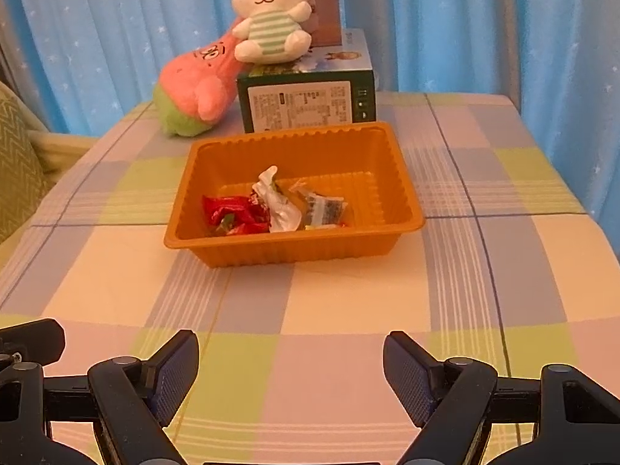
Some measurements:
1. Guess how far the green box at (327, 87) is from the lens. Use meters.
0.64 m
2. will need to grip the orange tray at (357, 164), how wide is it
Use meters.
0.27 m
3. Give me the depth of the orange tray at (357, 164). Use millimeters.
618 mm
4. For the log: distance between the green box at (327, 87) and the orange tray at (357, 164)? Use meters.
0.13 m
